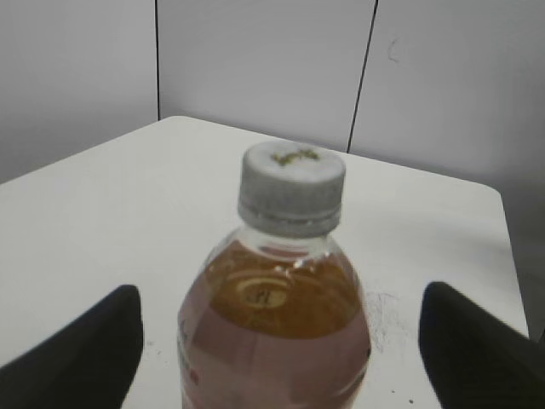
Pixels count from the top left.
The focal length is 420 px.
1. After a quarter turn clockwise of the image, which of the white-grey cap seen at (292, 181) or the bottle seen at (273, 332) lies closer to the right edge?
the white-grey cap
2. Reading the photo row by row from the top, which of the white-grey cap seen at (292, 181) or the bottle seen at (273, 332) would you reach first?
the white-grey cap
